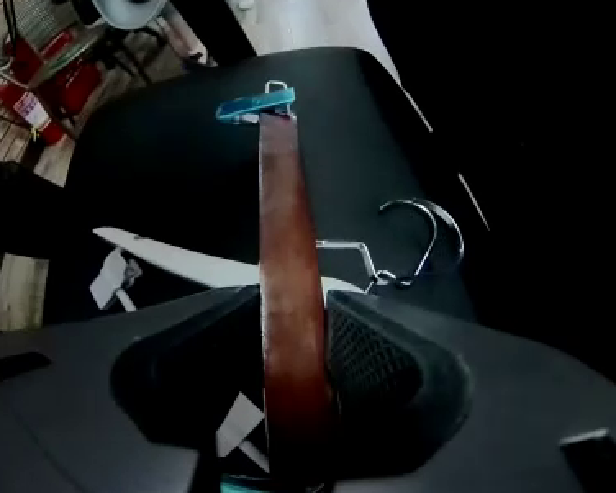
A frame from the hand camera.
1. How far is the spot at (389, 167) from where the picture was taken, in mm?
It's about 225 mm away.
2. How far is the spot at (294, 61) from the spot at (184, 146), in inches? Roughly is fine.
~7 in
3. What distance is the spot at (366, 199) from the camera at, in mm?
Its depth is about 221 mm.
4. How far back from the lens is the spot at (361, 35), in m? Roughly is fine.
The depth is 0.91 m.
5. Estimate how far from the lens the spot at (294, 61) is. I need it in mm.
It's roughly 253 mm from the lens.
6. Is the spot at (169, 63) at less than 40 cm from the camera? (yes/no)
No
